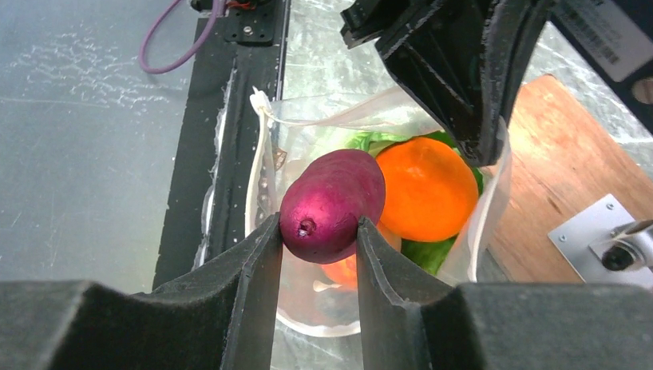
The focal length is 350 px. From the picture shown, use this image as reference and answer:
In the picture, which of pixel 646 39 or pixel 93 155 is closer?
pixel 646 39

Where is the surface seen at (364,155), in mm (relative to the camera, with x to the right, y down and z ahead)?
(21, -16, 188)

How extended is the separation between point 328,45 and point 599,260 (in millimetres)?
430

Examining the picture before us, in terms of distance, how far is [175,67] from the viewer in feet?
1.46

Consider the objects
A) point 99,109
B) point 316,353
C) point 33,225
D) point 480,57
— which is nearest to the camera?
point 480,57

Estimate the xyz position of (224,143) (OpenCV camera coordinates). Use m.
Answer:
(-0.129, -0.053, 0.443)

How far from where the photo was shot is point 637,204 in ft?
1.30

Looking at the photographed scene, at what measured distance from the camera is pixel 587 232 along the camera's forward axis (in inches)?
15.08

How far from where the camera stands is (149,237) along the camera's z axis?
40.3 cm

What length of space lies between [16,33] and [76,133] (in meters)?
0.21

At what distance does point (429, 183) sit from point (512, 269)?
211 mm

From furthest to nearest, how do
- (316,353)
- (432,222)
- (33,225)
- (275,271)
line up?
(33,225)
(316,353)
(432,222)
(275,271)

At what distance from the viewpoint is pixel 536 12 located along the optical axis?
136mm

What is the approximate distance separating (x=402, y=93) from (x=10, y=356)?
19.5 centimetres

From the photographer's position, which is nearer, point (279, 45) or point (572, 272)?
point (572, 272)

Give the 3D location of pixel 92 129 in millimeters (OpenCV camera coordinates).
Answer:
(-307, -72, 455)

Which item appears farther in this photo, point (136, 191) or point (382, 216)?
point (136, 191)

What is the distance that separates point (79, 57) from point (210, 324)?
0.59 meters

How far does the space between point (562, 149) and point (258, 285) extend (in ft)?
1.50

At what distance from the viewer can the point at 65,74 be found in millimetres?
487

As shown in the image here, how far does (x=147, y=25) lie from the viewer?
514mm

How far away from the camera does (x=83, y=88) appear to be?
1.570ft

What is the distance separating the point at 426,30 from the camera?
6.25 inches
